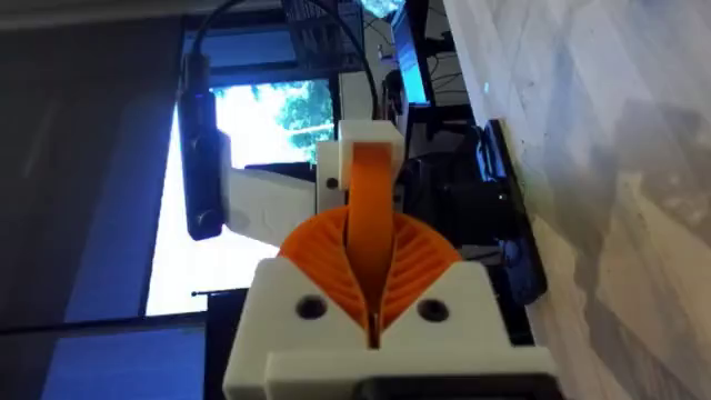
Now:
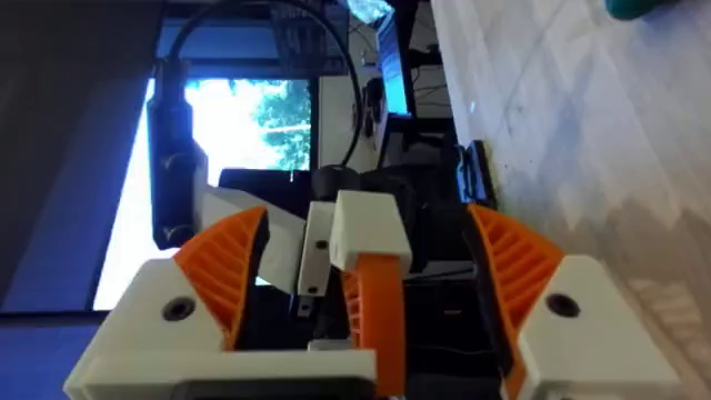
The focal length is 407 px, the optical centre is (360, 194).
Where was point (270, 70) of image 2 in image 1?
[290, 72]
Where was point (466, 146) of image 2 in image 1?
[482, 126]
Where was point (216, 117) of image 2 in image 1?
[242, 123]
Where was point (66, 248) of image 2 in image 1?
[114, 259]
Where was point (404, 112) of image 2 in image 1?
[423, 101]
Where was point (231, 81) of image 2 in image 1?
[254, 87]
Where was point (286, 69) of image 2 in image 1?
[305, 69]
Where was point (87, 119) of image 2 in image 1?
[123, 136]
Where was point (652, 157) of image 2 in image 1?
[658, 116]
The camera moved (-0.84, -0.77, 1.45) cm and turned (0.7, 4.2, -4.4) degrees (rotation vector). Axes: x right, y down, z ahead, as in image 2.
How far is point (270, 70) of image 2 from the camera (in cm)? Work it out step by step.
Match in image 1: (290, 72)
Lens distortion: small
Corrected for the turn = (290, 72) rotated by (-0.7, -4.2, 4.4) degrees = (269, 69)
Parallax in x = 269 - 270 = -1 px, too small to triangulate
Estimated depth ≈ 245.2 cm
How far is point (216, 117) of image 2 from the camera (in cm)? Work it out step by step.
Match in image 1: (242, 123)
Lens distortion: small
Corrected for the turn = (242, 123) rotated by (-0.7, -4.2, 4.4) degrees = (215, 116)
Parallax in x = 215 - 216 = -1 px, too small to triangulate
Estimated depth ≈ 250.0 cm
